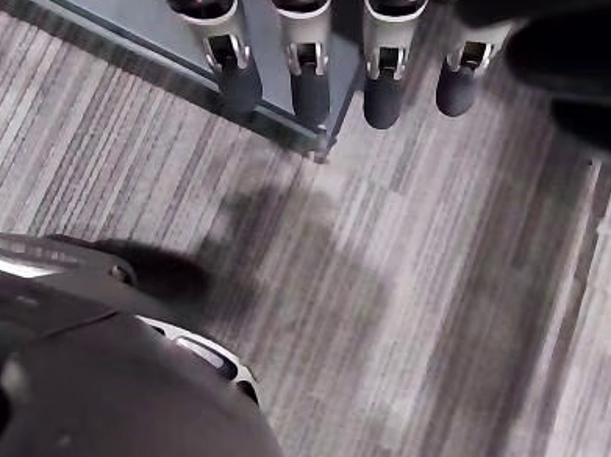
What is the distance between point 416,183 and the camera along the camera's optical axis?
0.686 meters

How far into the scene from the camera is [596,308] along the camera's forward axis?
75.6 centimetres

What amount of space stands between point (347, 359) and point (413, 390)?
0.113m

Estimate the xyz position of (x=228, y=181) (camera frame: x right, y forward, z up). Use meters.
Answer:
(-0.093, 0.618, 0.059)

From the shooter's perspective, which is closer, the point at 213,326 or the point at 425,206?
the point at 213,326

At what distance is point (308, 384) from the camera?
0.636m

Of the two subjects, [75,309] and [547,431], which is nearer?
[75,309]

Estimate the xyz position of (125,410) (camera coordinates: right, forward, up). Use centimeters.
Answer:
(-4.8, 13.8, -5.0)

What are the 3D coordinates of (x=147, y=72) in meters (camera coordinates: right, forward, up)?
(-0.183, 0.595, 0.185)

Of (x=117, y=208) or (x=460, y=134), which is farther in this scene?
(x=460, y=134)

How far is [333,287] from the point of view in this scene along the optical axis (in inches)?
25.57

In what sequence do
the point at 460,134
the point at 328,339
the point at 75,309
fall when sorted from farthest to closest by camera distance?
the point at 460,134
the point at 328,339
the point at 75,309

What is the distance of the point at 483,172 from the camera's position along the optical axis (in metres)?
0.715

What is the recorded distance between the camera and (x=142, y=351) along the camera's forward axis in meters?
0.178

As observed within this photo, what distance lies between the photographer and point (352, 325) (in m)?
0.654

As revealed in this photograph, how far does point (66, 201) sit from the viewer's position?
57.3 centimetres

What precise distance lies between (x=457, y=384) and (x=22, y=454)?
67.2cm

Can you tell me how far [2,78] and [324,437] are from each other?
567 mm

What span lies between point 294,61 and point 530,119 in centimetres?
70.4

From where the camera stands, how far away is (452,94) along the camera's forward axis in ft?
0.508

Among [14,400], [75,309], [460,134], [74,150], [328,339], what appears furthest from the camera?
[460,134]

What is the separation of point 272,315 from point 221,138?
0.236m

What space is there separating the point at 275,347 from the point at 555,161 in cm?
53.8
